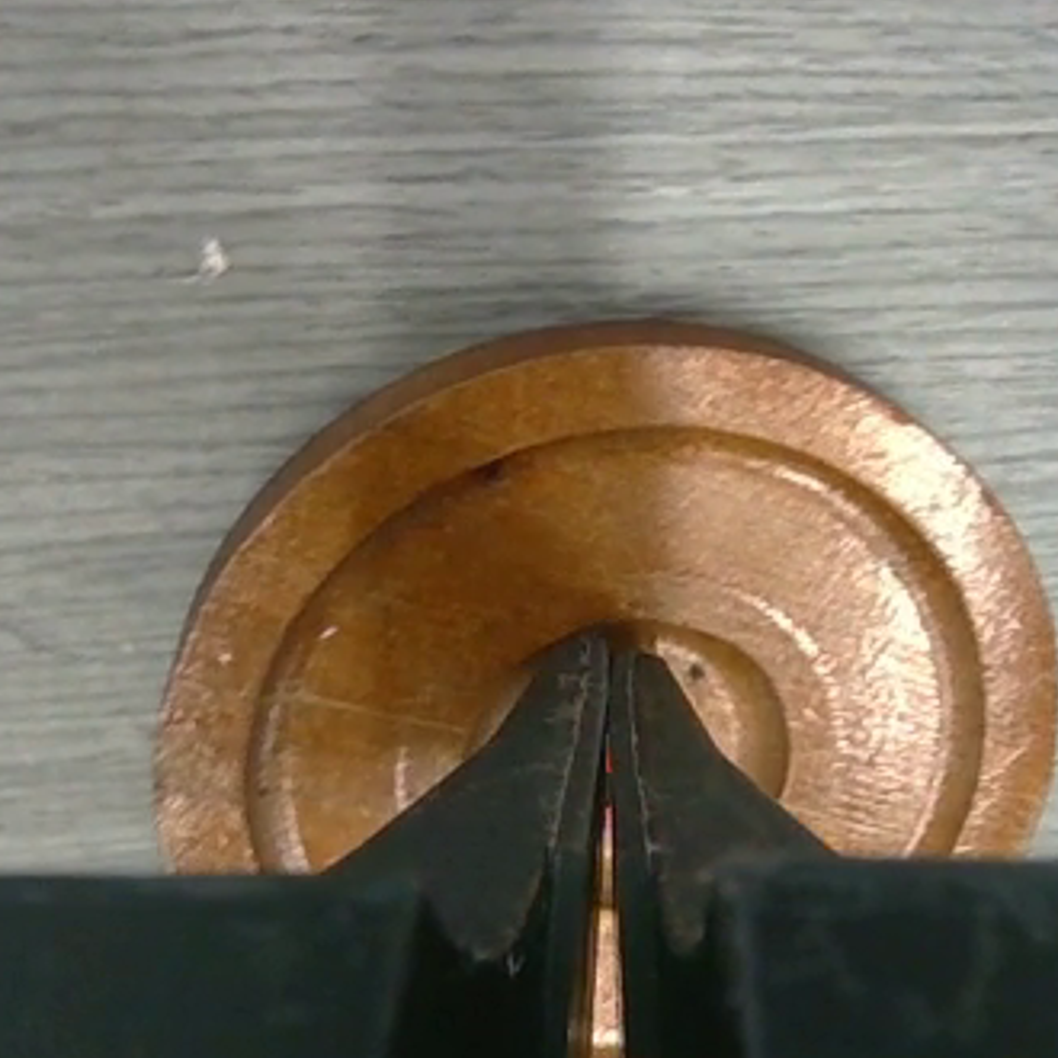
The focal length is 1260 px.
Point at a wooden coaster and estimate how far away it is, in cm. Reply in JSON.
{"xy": [694, 485], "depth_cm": 14.1}
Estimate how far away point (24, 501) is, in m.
0.135
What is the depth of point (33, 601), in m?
0.139
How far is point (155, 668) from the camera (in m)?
0.145
